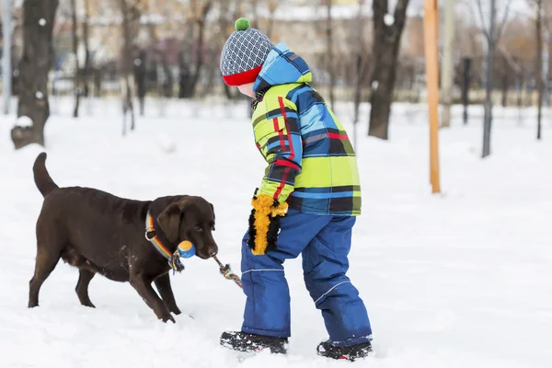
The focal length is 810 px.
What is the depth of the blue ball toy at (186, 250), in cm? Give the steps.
Endpoints: (177, 249), (195, 249)
Real size ≈ 9.9 cm
Apparent size = 195 − 177 = 18 px
Depth = focal length × real size / apparent size = 810 × 9.9 / 18 = 445.5 cm
